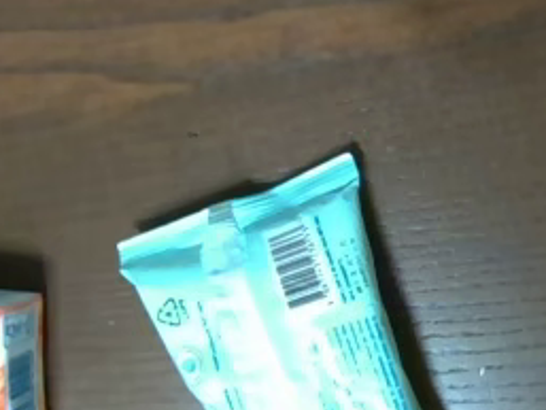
Where along the depth axis is the point at (253, 366), counting from the camera? Answer: 21.1 cm.
How much is the distance from the point at (71, 143) to the point at (515, 387)? Answer: 17.3 cm.
Which is more close to camera, the point at (71, 18) or the point at (515, 387)? Answer: The point at (515, 387).
Guess how far the point at (71, 143) is from the lens. Answer: 25.2 cm.
what is distance between the point at (253, 366) and the point at (30, 202) Answer: 10.8 cm.
If I'm looking through this camera, how far away is the point at (30, 202)? Answer: 26.0 cm.
the camera and the point at (205, 249) less than 9.9 cm apart? (Y/N) Answer: N.
